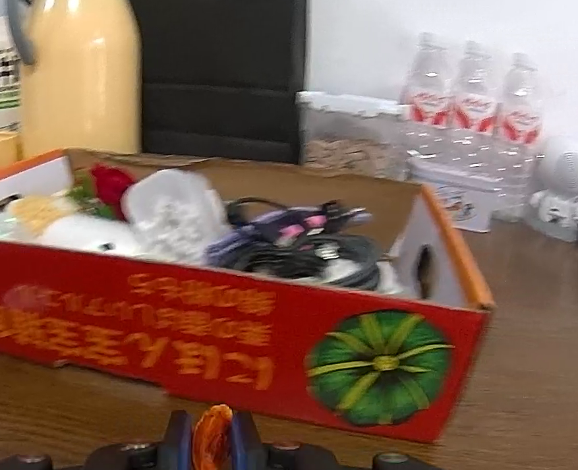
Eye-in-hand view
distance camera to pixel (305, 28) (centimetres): 58
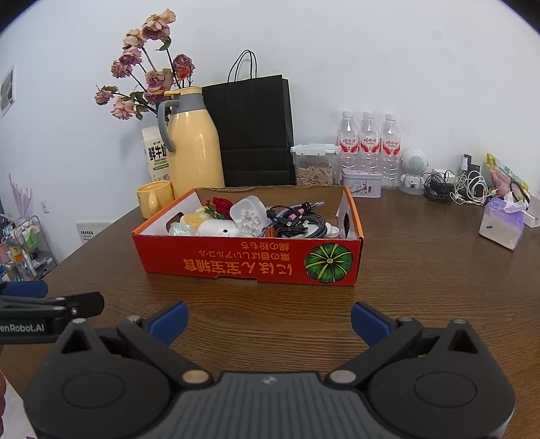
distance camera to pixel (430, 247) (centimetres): 39
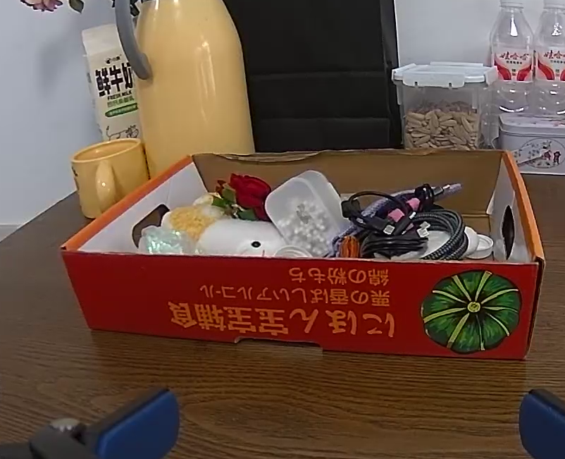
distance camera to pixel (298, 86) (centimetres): 70
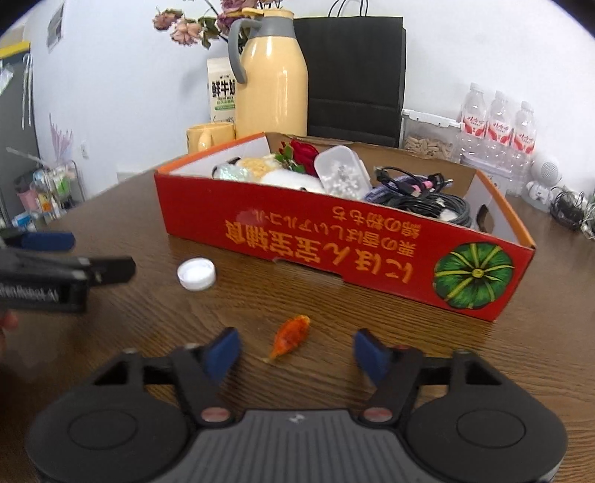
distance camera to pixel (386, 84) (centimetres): 43
